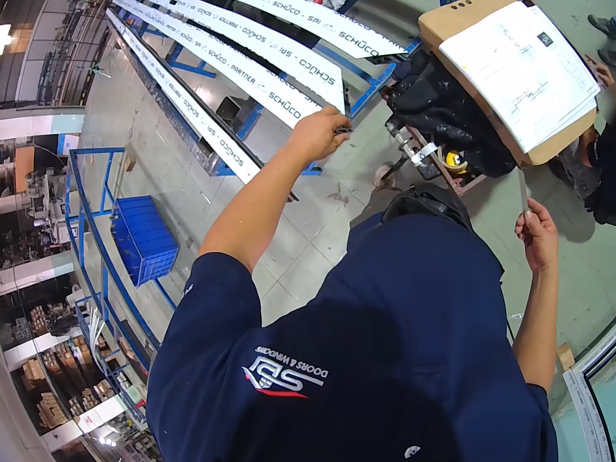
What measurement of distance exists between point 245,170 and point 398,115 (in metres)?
0.429

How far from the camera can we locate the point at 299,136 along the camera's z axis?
0.453 meters

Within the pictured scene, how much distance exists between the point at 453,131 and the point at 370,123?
0.827 meters

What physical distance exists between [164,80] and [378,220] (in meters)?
0.944

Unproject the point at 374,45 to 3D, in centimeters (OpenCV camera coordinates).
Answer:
(14.3, -40.8, 45.0)

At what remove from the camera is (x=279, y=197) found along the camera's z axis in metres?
0.428

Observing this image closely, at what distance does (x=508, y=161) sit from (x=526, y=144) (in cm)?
10.8

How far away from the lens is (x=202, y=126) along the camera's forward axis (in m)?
0.710

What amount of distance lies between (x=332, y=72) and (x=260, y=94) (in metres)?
0.203

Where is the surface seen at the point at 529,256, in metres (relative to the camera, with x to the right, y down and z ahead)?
(0.449, 0.052, 0.382)

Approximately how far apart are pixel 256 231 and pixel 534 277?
0.535 m

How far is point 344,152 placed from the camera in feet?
4.590

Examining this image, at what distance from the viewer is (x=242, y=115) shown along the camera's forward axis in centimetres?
69.2

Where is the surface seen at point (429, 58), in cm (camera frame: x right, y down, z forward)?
(31.3, -45.3, 51.2)

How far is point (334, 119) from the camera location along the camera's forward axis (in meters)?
0.464

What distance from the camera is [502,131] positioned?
0.436m

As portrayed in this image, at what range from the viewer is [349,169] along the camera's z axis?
141.8 cm

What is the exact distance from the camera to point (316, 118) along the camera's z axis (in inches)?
18.50
